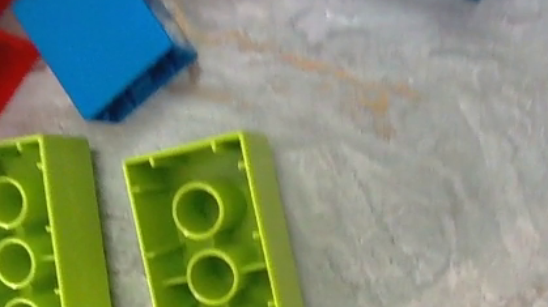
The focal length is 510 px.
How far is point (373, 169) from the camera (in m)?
0.13
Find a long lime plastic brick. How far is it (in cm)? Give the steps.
Location: (217, 268)
Opposite edges: (149, 293), (294, 262)
Apparent span = sqrt((294 - 149)^2 + (293 - 262)^2) = 148 px
Physical span ≈ 3.6 cm
Distance = focal length * physical span / apparent span = 510 * 3.6 / 148 = 12.4 cm
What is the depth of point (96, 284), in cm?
14.1
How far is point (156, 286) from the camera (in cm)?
12.2
